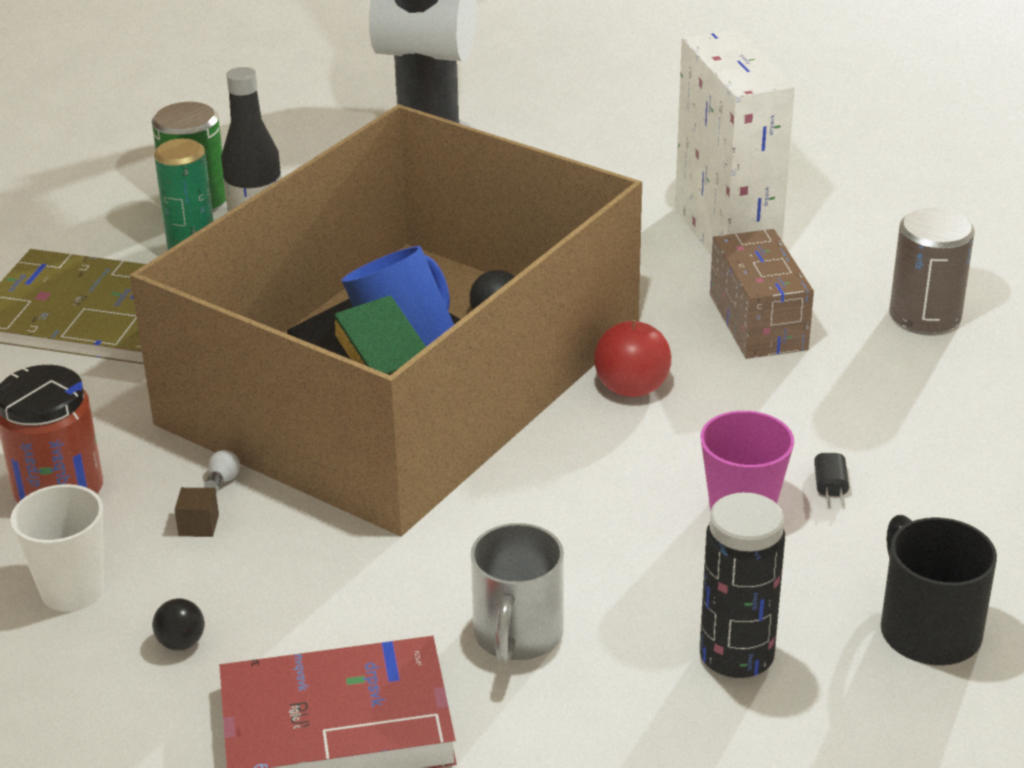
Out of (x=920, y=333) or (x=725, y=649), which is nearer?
(x=725, y=649)

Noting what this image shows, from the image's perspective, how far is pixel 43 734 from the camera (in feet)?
4.81

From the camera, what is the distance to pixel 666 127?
2269mm

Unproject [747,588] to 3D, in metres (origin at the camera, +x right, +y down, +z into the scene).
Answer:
(0.182, 0.158, 1.440)

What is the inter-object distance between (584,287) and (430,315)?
165 mm

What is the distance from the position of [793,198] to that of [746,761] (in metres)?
0.87

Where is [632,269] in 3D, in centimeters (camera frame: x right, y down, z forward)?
(12.0, -11.4, 186.4)

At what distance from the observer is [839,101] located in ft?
7.60

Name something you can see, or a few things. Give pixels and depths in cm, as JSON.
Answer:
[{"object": "plug", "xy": [831, 474], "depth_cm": 168.5}, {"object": "jar", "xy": [742, 585], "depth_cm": 143.9}]

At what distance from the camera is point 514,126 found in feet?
7.47

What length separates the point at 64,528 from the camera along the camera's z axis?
1.60m

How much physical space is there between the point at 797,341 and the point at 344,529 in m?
0.51

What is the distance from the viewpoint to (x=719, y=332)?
1907mm

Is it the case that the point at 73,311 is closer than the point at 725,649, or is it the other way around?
the point at 725,649

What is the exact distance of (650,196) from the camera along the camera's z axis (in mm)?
2134

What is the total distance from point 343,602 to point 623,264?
472mm

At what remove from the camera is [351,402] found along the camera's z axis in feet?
5.25

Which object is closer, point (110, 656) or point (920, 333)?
point (110, 656)
